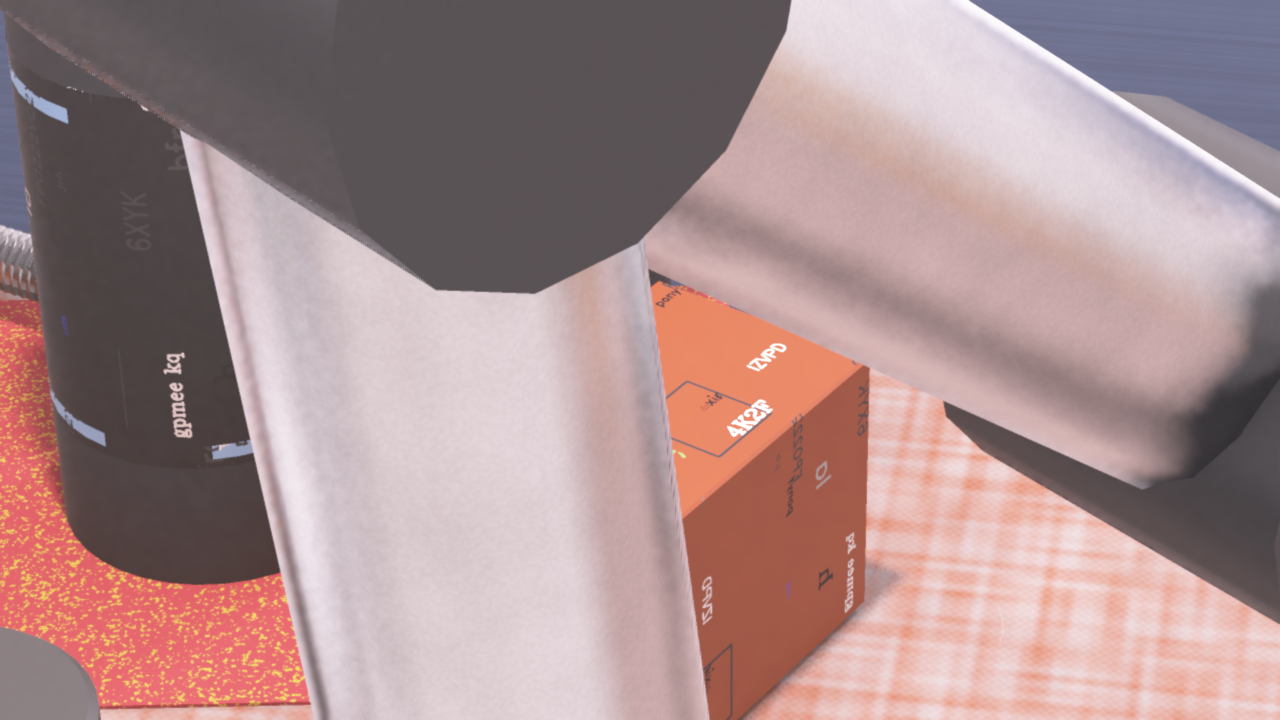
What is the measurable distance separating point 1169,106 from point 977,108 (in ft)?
0.565

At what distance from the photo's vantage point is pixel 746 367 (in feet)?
3.179

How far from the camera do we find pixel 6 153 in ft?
5.072

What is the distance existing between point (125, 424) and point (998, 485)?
0.251 m

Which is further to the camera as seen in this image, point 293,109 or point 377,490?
point 377,490

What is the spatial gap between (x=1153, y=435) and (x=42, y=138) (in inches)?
15.81

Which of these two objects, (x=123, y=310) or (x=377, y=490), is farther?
(x=123, y=310)

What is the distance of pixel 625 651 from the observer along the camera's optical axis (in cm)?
54.9

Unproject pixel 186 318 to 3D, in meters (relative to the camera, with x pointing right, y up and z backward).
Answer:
(-0.120, 0.011, -0.980)

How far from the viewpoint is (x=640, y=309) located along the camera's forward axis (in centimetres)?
52.6

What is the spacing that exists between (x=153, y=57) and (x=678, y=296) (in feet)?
1.737

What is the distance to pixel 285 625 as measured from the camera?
101.3cm

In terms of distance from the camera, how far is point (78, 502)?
1036 millimetres

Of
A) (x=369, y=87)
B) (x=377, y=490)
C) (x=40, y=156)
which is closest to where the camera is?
(x=369, y=87)

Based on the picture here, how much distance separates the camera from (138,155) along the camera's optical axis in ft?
3.126

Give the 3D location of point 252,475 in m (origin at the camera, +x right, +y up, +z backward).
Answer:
(-0.106, -0.032, -1.012)

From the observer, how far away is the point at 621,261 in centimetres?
51.7

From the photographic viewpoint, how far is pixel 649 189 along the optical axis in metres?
0.489

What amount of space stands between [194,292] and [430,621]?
0.454 m

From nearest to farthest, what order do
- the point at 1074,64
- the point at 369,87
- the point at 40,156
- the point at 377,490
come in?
the point at 369,87
the point at 377,490
the point at 40,156
the point at 1074,64

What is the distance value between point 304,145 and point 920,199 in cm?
13.7

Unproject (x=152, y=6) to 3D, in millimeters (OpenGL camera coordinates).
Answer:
(-61, 44, -466)
